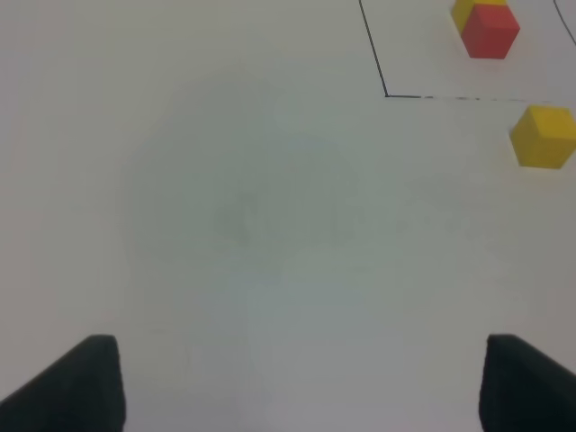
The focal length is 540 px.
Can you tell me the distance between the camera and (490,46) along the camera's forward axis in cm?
58.5

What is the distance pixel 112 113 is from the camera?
0.48m

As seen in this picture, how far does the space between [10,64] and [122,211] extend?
7.98 inches

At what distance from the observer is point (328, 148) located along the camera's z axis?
48.7cm

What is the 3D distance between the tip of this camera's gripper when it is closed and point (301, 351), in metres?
0.25

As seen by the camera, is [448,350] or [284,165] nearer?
[448,350]

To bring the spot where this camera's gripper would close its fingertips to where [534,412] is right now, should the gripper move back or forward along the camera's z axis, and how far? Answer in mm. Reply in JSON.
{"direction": "back", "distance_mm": 23}

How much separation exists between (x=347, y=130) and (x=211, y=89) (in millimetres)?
134

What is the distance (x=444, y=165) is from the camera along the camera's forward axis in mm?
493

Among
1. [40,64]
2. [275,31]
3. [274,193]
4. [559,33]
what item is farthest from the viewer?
[559,33]

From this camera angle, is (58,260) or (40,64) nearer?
(58,260)

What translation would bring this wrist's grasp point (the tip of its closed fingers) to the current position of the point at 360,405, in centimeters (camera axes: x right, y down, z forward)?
(4.0, 8.9, 22.8)

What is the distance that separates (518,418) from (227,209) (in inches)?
13.53

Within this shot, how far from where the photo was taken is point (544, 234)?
458 mm

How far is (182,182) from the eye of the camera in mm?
444

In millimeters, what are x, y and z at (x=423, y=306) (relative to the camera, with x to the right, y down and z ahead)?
(96, 64, 402)

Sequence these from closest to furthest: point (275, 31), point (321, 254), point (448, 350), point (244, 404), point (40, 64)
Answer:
1. point (244, 404)
2. point (448, 350)
3. point (321, 254)
4. point (40, 64)
5. point (275, 31)

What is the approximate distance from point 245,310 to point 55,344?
0.402 feet

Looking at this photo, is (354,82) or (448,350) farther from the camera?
(354,82)

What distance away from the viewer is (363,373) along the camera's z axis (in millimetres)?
365

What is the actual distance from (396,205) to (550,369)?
0.36 metres

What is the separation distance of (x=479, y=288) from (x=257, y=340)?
0.17 metres

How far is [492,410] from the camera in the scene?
11.7 cm

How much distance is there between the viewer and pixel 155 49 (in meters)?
0.54

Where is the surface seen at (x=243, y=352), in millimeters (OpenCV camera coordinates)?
(-33, 88, 363)

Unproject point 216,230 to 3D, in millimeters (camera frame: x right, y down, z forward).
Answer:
(-59, 9, 419)

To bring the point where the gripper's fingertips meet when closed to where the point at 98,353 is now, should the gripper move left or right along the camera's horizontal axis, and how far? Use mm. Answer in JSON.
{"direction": "left", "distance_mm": 41}
